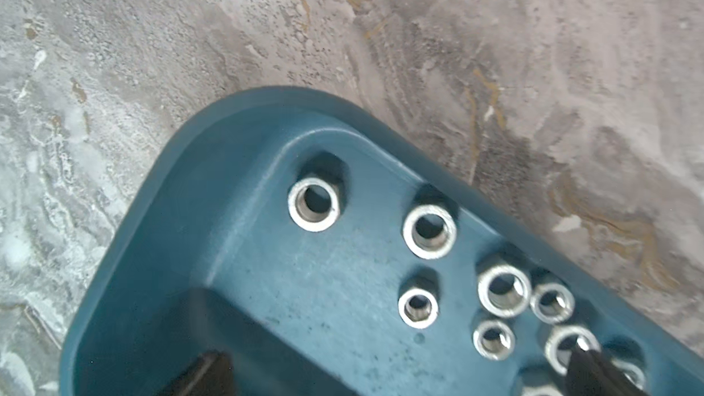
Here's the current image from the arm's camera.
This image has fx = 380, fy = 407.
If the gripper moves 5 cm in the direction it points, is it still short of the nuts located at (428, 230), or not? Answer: yes
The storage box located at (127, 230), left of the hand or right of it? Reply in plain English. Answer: Looks like left.
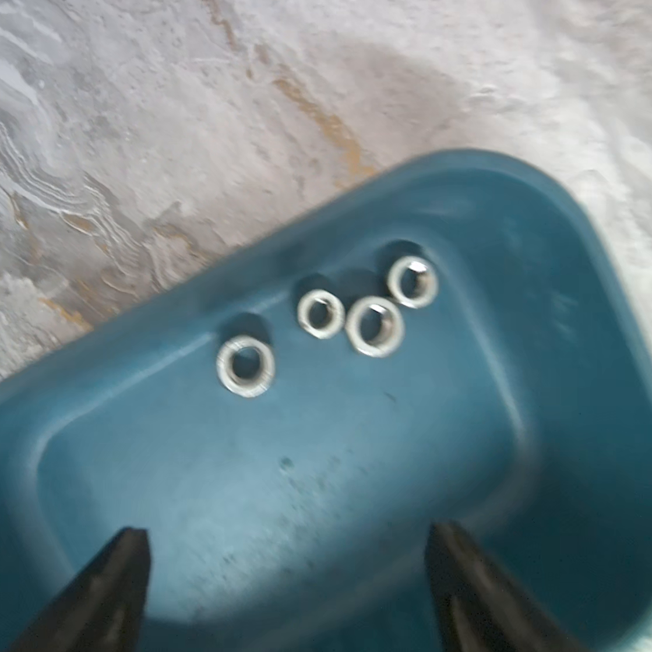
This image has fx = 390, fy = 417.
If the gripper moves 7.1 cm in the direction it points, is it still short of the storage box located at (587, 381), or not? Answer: no
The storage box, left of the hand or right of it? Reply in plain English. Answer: Looks like right.
